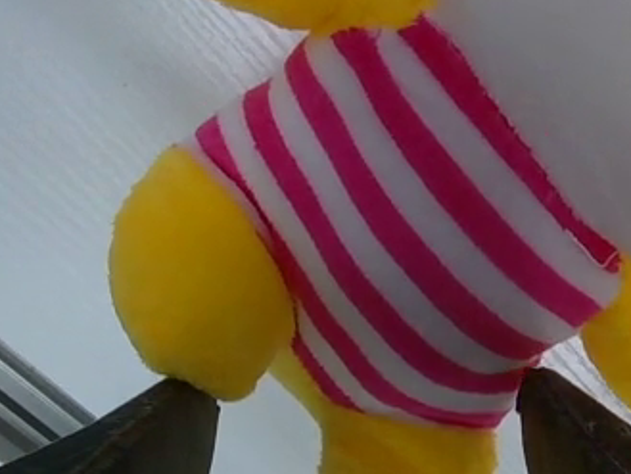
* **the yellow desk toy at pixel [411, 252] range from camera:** 12.5 centimeters
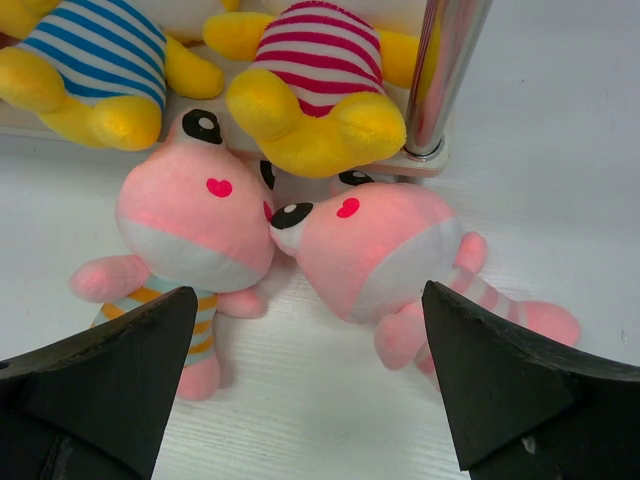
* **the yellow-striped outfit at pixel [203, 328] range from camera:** 27.7 centimeters
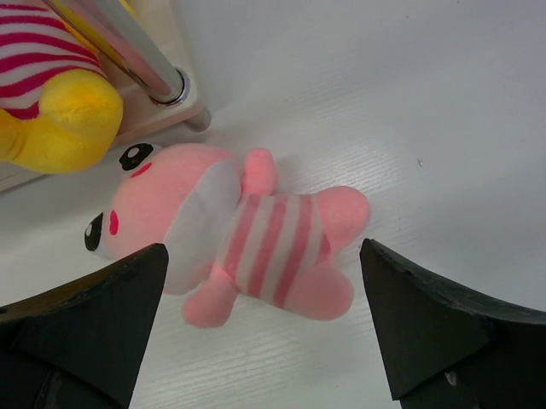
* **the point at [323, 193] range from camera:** 23.2 centimeters
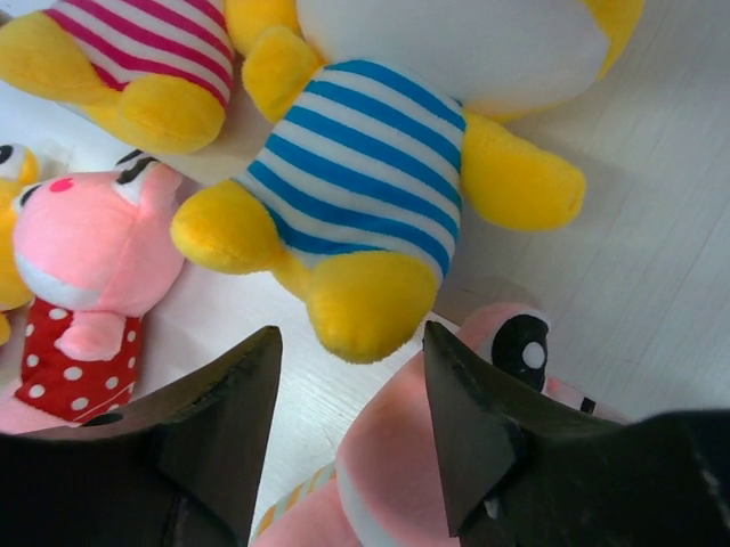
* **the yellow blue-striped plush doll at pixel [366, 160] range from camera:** 13.3 centimeters
